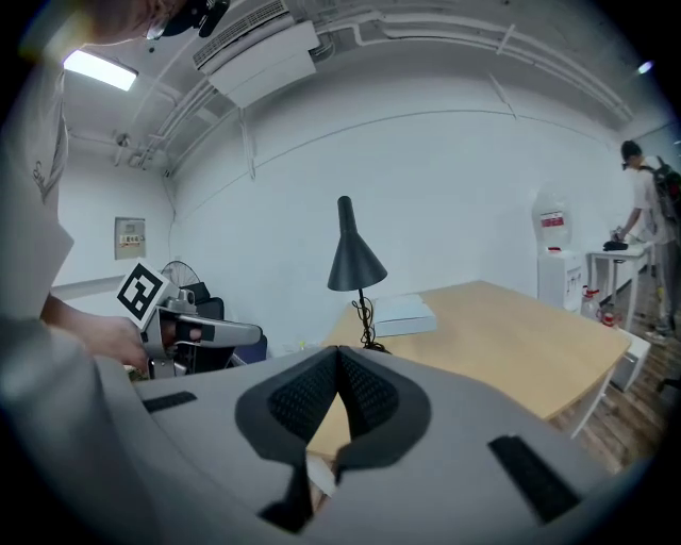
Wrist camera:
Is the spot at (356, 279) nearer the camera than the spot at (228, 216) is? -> Yes
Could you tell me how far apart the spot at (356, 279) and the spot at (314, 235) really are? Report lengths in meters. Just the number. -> 0.99
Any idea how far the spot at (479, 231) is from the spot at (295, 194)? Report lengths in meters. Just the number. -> 1.44
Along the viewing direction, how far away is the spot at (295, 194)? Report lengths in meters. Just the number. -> 1.24
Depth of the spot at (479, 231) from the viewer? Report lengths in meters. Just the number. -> 0.92
